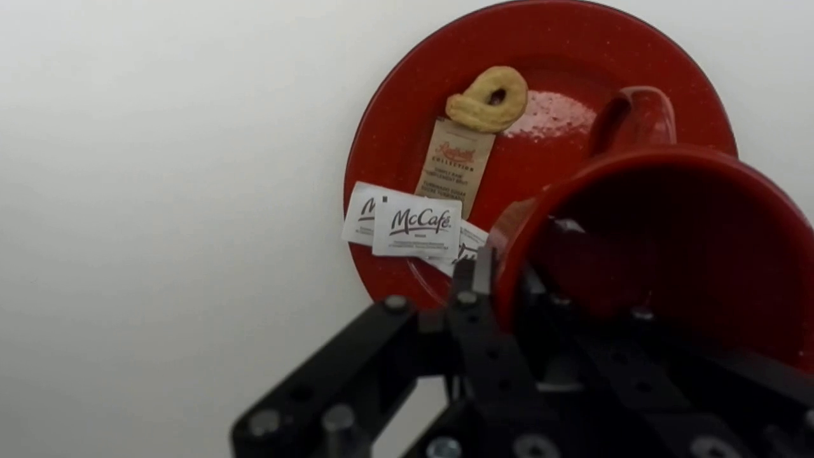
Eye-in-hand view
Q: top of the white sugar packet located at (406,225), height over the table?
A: 0.024 m
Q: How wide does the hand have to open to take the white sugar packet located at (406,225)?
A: 0.042 m
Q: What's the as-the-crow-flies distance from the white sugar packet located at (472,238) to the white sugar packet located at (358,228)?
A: 0.083 m
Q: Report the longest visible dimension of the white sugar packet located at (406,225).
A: 0.062 m
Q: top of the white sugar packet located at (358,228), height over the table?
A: 0.025 m
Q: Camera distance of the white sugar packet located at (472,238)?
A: 0.339 m
